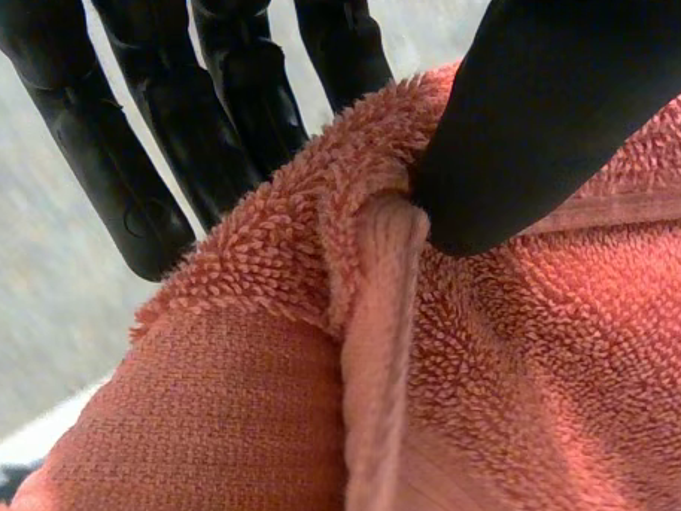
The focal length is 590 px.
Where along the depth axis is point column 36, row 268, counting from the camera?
62.6 centimetres
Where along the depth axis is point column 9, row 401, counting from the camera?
63.8 centimetres
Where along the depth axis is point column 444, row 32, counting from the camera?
81.3 centimetres
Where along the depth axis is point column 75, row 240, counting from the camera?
63.9 centimetres
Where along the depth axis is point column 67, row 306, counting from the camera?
64.8 centimetres
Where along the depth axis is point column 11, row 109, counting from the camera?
58.6 centimetres
